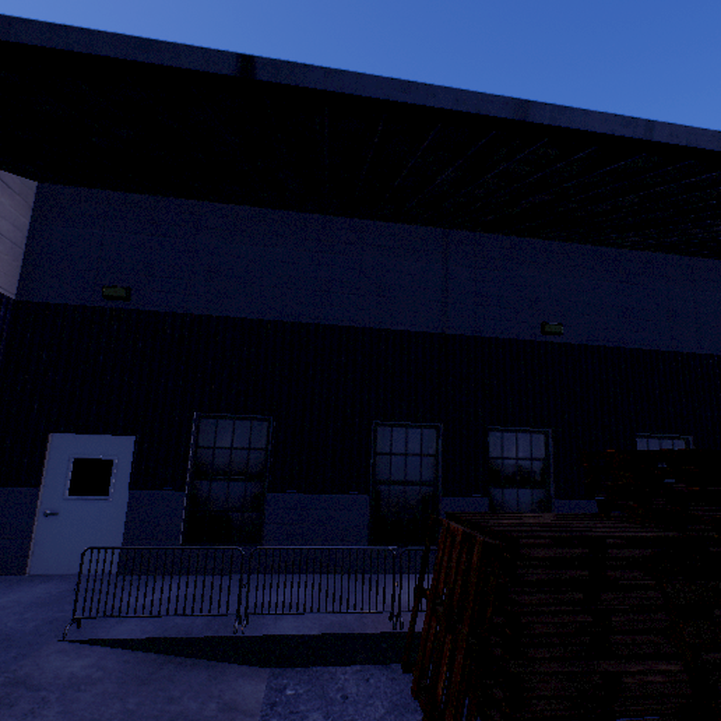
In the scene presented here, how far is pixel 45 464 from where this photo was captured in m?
8.55

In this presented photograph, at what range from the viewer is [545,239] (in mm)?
10468

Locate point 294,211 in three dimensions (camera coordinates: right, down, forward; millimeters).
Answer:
(-1399, -3258, 10080)

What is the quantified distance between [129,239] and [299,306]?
12.1ft

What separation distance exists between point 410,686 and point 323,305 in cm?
694

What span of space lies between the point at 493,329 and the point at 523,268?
1687 mm

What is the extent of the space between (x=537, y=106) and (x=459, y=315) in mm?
6288

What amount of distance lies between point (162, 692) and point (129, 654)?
94 centimetres

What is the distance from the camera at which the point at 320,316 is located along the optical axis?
31.6 feet

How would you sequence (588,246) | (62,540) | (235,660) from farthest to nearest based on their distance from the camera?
(588,246)
(62,540)
(235,660)

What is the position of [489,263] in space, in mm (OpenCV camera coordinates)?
(3042, -2245, 10270)

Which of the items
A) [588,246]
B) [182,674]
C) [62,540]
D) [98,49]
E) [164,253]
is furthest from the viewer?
[588,246]

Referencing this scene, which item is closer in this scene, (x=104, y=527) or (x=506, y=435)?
(x=104, y=527)

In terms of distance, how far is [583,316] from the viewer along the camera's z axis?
1021 centimetres

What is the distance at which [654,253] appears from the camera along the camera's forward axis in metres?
10.8

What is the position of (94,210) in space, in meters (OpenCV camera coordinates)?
(-5.38, -3.06, 9.66)

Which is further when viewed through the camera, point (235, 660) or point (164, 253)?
point (164, 253)

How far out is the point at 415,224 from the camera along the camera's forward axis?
10124mm

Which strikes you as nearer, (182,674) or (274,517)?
(182,674)

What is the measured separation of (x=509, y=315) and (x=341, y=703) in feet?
26.3

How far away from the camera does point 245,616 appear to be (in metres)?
5.75

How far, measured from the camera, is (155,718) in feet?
13.6

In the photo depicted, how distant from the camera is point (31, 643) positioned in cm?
525
